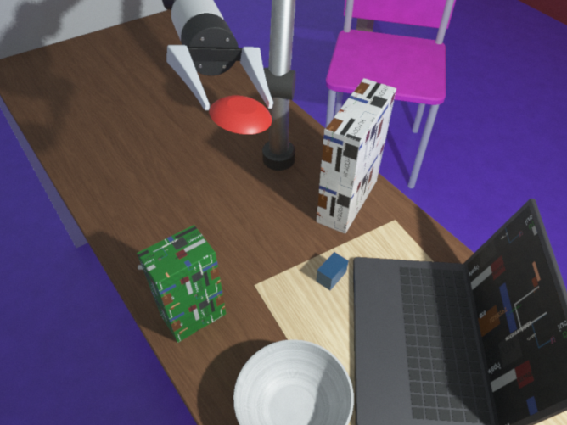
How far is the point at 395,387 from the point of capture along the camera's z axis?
0.705 metres

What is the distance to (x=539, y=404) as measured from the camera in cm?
59.9

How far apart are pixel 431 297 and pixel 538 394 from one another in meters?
0.234

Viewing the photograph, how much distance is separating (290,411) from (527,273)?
396 millimetres

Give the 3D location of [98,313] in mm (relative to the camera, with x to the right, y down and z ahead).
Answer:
(-630, 346, 1670)

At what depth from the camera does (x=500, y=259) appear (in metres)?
0.753

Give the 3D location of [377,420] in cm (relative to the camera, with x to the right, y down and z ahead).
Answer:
(13.3, 29.5, 67.4)

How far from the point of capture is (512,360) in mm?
668

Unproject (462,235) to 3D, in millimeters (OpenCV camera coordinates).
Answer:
(713, 91, 1901)

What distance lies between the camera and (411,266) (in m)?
0.849

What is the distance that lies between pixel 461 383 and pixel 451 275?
0.196 meters

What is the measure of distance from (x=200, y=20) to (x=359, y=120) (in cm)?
28.3

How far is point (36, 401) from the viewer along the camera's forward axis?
147.1 centimetres

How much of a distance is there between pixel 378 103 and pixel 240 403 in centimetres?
51.8

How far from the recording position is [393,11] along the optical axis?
75.96 inches

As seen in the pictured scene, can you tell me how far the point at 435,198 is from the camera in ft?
6.674

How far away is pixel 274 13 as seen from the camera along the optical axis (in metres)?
0.842

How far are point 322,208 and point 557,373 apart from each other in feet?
1.507
